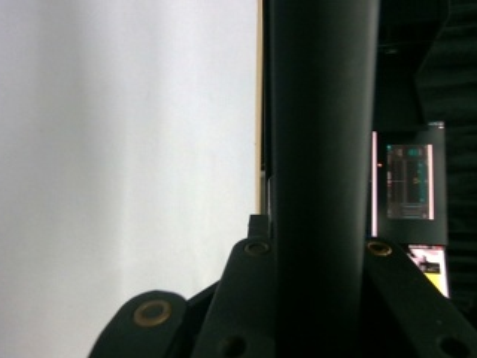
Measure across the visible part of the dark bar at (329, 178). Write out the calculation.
True span: about 1.4 cm
Edge pixels: (273, 178), (367, 178)
Span in the image = 367 - 273 = 94 px
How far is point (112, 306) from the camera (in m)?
0.18
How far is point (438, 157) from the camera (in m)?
1.61
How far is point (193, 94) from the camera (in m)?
0.27
